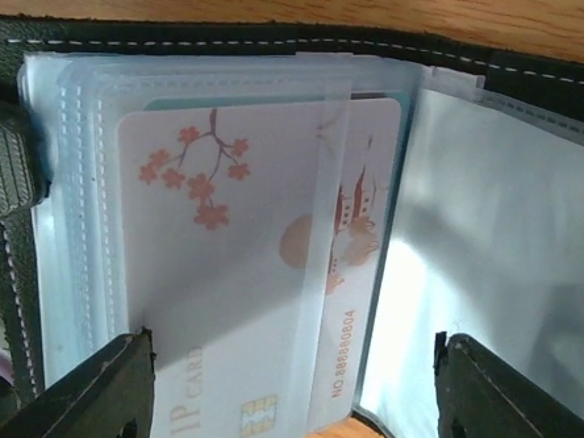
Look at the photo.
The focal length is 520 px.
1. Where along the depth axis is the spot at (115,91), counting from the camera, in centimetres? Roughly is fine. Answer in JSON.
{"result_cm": 8}
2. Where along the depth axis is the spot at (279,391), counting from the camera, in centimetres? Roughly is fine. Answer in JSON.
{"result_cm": 12}
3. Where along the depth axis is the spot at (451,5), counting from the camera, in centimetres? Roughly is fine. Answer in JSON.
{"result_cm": 10}
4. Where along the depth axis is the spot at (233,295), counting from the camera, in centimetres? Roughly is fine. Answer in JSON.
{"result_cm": 10}
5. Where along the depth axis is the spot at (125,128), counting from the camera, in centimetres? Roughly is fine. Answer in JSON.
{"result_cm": 8}
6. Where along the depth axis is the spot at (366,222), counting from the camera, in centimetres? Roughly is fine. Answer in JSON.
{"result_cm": 11}
